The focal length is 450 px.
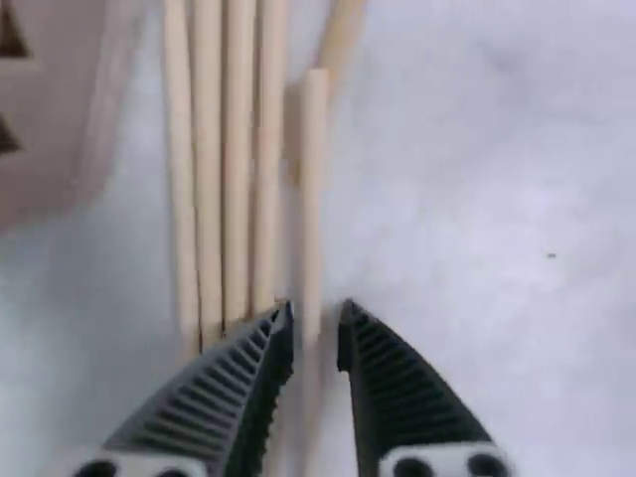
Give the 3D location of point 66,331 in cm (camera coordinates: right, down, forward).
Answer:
(-7.4, 2.7, 13.2)

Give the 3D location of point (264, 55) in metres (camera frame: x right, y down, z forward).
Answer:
(-0.013, -0.044, 0.108)

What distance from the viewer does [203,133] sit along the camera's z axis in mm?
114

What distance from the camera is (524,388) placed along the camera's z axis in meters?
0.131

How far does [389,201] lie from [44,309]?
0.103 meters

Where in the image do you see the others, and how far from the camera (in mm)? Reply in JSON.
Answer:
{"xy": [238, 179], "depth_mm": 118}

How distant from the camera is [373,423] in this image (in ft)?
0.284

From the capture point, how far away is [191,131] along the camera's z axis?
4.50 inches

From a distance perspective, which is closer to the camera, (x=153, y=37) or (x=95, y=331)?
(x=153, y=37)

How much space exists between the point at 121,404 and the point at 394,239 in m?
0.098

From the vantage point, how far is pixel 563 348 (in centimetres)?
12.6

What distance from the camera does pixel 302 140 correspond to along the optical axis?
0.112 m

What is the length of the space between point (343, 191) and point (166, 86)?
50 millimetres

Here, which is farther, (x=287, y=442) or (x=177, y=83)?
(x=287, y=442)

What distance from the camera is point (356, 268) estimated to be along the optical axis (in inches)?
4.84

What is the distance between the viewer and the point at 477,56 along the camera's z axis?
0.103m
